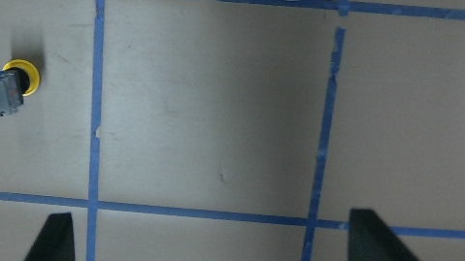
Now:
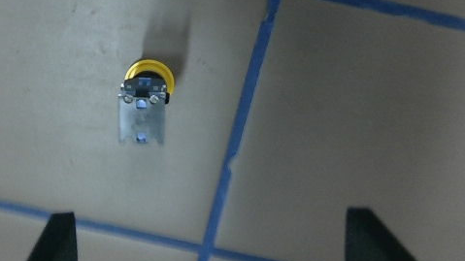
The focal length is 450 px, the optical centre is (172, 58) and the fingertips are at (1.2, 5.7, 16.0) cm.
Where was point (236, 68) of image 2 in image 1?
[83, 56]
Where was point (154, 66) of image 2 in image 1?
[21, 63]
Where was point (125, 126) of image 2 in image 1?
out of view
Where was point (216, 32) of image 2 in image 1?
[63, 31]
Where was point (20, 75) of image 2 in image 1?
out of view
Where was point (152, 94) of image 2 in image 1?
out of view
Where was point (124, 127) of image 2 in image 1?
out of view
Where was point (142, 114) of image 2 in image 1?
out of view
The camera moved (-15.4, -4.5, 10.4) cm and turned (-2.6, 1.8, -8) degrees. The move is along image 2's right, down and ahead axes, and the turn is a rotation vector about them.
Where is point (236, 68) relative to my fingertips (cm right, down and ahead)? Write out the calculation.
Match in image 1: (83, 56)
Lens distortion: small
Corrected for the turn = (83, 56) rotated by (2.6, -1.8, 8) degrees = (71, 22)
Disparity in x = 71 - 236 = -165 px
Pixels from centre = 71 - 172 = -101 px
Depth = (focal length * move right - pixels from centre * move ahead) / disparity = (450 * (-15.4) - (-101) * 10.4) / (-165) = (-6930 - (-1050.4)) / (-165) = -5879.6 / (-165) = 35.6 cm
Right of the camera = (x - centre x) * depth / focal length = (236 - 172) * 35.6 / 450 = 5.1 cm
Down from the camera = (y - centre y) * depth / focal length = (68 - 58) * 35.6 / 450 = 0.8 cm
Offset = (right, down, depth) - fingertips = (5.1, 0.8, 35.6) - (1.2, 5.7, 16.0) = (3.9, -4.9, 19.6) cm
Would closing now pinch that exact spot? no
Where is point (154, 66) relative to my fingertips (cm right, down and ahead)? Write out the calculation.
Match in image 1: (21, 63)
Lens distortion: small
Corrected for the turn = (21, 63) rotated by (2.6, -1.8, 8) degrees = (7, 20)
Disparity in x = 7 - 154 = -147 px
Pixels from centre = 7 - 172 = -165 px
Depth = (focal length * move right - pixels from centre * move ahead) / disparity = (450 * (-15.4) - (-165) * 10.4) / (-147) = (-6930 - (-1716)) / (-147) = -5214 / (-147) = 35.5 cm
Right of the camera = (x - centre x) * depth / focal length = (154 - 172) * 35.5 / 450 = -1.4 cm
Down from the camera = (y - centre y) * depth / focal length = (66 - 58) * 35.5 / 450 = 0.6 cm
Offset = (right, down, depth) - fingertips = (-1.4, 0.6, 35.5) - (1.2, 5.7, 16.0) = (-2.6, -5.1, 19.5) cm
Would closing now pinch that exact spot? no
